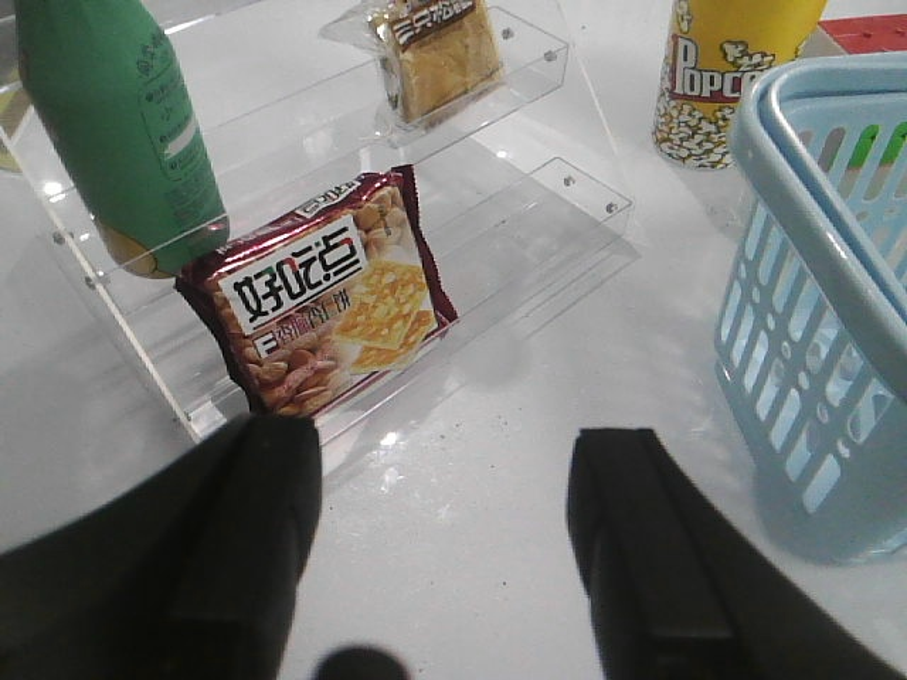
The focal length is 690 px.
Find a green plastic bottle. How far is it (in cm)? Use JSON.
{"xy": [99, 67], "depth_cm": 29.1}
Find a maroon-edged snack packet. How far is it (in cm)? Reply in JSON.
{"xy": [316, 303], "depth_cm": 38.0}
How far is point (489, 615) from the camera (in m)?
0.36
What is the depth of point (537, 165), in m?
0.60
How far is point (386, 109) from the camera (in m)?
0.46
